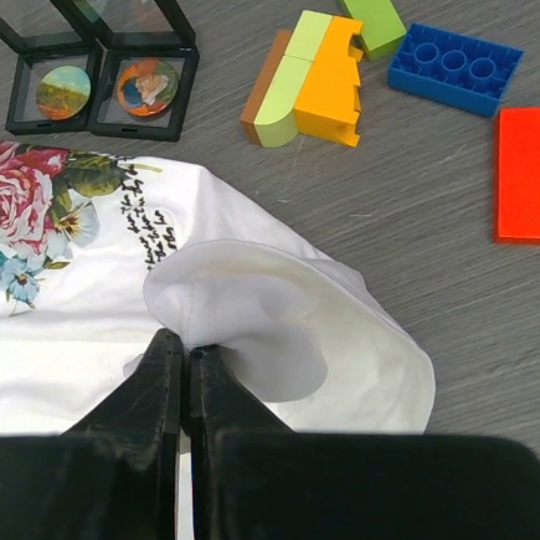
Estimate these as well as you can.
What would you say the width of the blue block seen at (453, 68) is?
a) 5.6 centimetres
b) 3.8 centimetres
b

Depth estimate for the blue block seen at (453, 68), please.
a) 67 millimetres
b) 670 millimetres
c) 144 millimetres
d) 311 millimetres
d

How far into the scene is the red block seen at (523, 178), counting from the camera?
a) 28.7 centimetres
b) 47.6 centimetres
a

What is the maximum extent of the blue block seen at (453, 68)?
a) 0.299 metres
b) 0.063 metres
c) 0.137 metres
b

